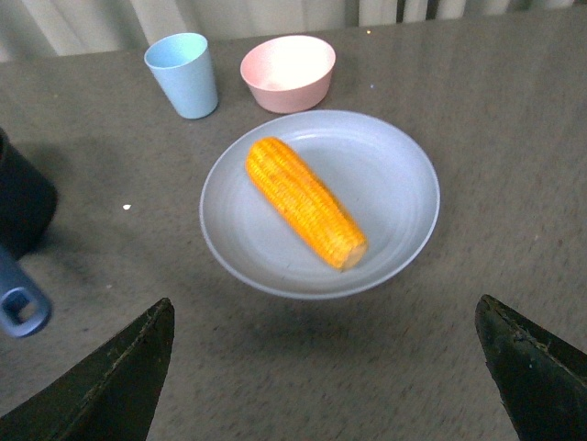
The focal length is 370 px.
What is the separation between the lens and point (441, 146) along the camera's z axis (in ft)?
1.31

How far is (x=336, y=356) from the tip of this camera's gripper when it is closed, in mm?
202

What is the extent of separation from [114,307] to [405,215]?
0.923ft

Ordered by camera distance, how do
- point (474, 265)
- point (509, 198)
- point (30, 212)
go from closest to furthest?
point (474, 265)
point (509, 198)
point (30, 212)

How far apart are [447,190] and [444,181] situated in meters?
0.01

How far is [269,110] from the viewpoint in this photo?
47.1 centimetres

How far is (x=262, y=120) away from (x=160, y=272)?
0.749 ft

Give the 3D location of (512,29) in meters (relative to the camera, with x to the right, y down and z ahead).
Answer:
(0.314, -0.279, 0.519)

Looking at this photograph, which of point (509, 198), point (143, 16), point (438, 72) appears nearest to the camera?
point (509, 198)

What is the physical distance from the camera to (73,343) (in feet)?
1.04

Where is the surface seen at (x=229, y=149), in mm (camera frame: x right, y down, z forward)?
(-68, -80, 387)

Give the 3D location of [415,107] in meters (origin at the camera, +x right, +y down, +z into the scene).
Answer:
(0.149, -0.143, 0.443)

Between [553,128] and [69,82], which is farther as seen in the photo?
[69,82]

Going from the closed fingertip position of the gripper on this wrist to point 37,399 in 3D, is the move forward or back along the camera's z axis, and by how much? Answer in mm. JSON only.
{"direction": "back", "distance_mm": 37}

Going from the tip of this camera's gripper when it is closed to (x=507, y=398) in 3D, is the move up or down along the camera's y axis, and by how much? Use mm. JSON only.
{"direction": "down", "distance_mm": 19}

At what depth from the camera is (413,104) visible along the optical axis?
447 millimetres

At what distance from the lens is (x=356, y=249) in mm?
292

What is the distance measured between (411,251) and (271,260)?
122 mm

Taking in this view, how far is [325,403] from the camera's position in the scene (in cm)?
26.5

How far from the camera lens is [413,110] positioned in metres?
0.44

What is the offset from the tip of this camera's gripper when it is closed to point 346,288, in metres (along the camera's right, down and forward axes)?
(0.035, 0.029, 0.200)

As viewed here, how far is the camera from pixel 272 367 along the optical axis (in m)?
0.28

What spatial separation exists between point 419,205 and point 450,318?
0.10m

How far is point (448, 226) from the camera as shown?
339mm

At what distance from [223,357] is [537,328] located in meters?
0.25

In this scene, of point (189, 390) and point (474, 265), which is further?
point (474, 265)
